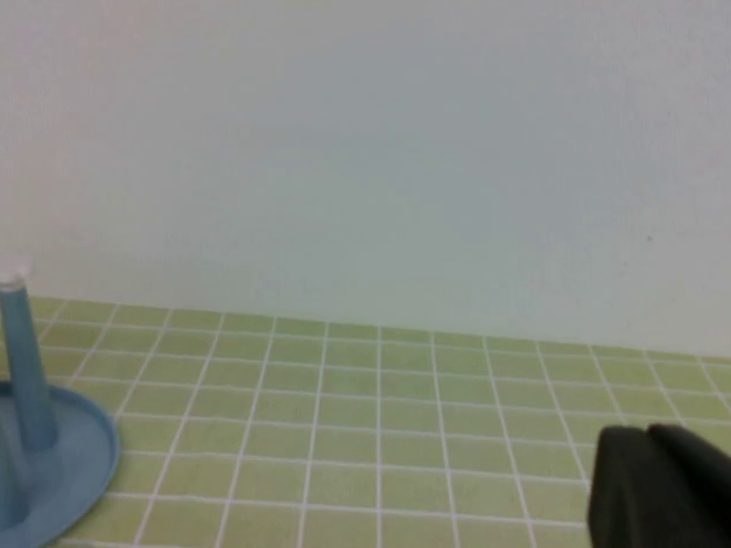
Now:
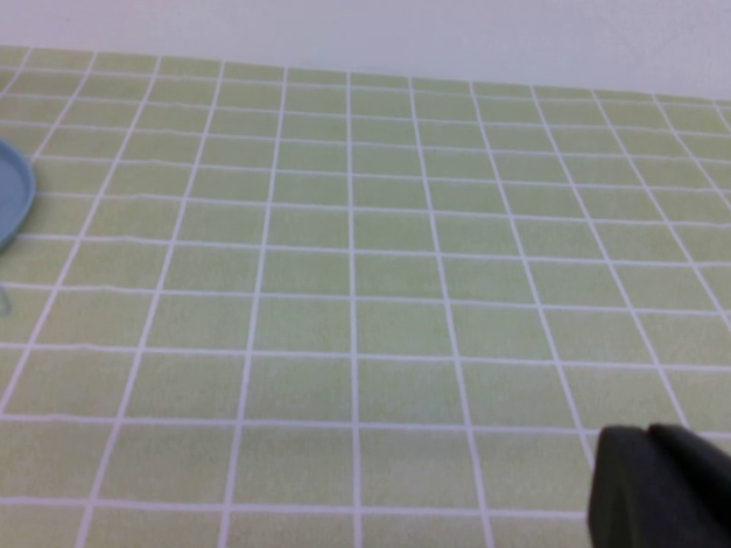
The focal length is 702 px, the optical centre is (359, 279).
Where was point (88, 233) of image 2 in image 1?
[160, 492]
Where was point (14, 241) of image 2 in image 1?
[102, 500]
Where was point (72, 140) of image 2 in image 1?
[150, 397]
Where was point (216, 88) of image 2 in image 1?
[268, 342]
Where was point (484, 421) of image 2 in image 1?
out of view
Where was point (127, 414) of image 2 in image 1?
out of view
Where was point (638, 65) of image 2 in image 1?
[629, 327]
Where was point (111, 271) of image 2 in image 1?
[178, 530]
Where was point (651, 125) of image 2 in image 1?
[642, 382]
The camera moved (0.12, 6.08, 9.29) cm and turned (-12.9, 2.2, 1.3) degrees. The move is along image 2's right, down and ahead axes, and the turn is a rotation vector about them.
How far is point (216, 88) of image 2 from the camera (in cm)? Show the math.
Same point in image 1: (268, 342)
Lens distortion: small
With the camera's turn undone = (268, 342) rotated by (12.9, -2.2, -1.3) degrees = (239, 185)
Disparity in y = 185 - 88 = 97 px
Pixels from centre = 185 - 279 = -94 px
Depth = (focal length · move down - pixels from centre · move ahead) / disparity = (702 · 6.08 - (-94) · 9.29) / 97 = (4268.16 - (-873.26)) / 97 = 5141.42 / 97 = 53.0 cm
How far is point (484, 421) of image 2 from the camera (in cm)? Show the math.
Same point in image 1: out of view, so can't triangulate
Estimated depth ≈ 31.3 cm
